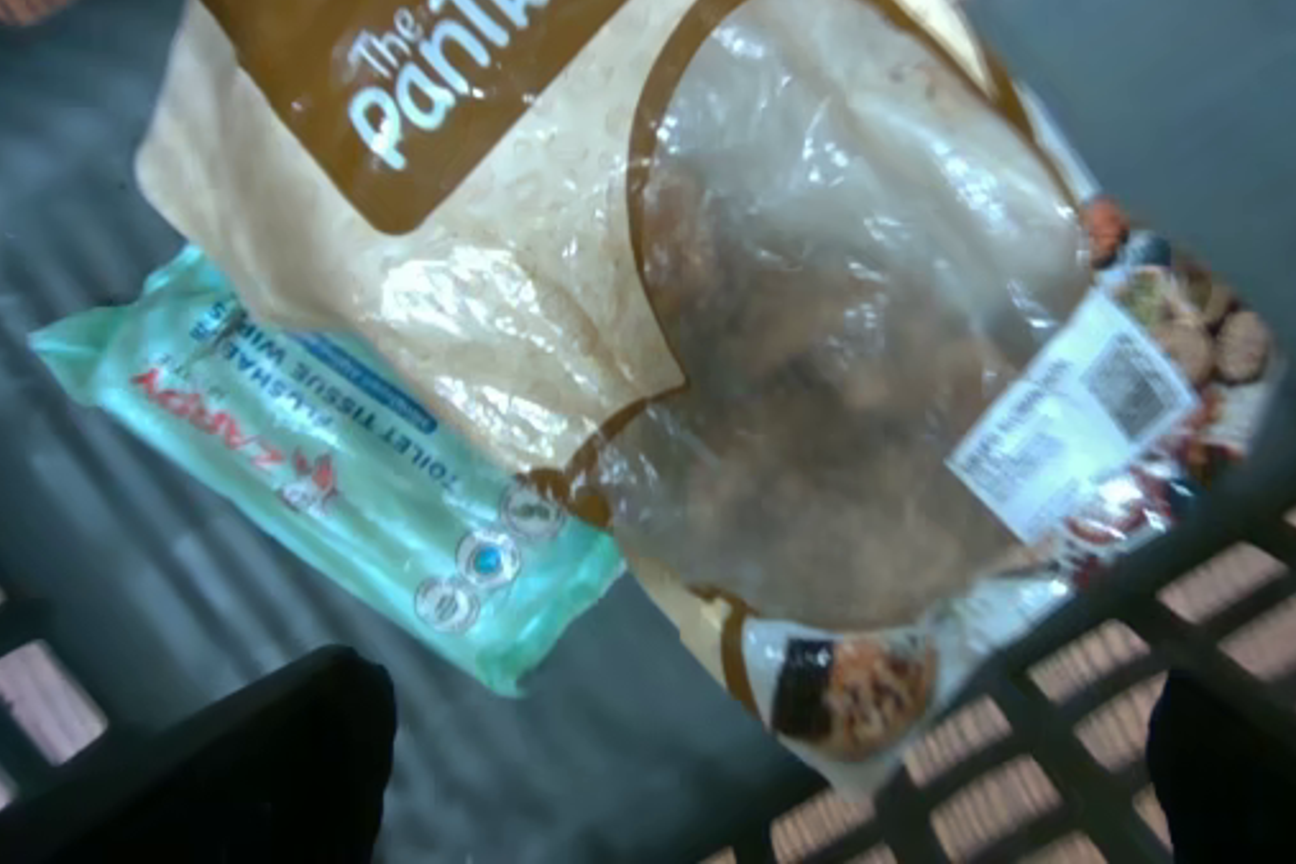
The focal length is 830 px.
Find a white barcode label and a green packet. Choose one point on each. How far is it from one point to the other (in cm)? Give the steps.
White barcode label: at (1100, 394), depth ≈ 17.2 cm
Green packet: at (277, 407), depth ≈ 17.2 cm
Difference in the image plane ≈ 17.2 cm
Depth difference = 17.2 − 17.2 = 0.0 cm
Straight-line distance = √(difference in the image plane² + depth difference²) = √(17.2² + 0.0²) = 17.2 cm
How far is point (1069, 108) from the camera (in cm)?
19.9
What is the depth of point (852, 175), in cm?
15.1
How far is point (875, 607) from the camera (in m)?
0.181
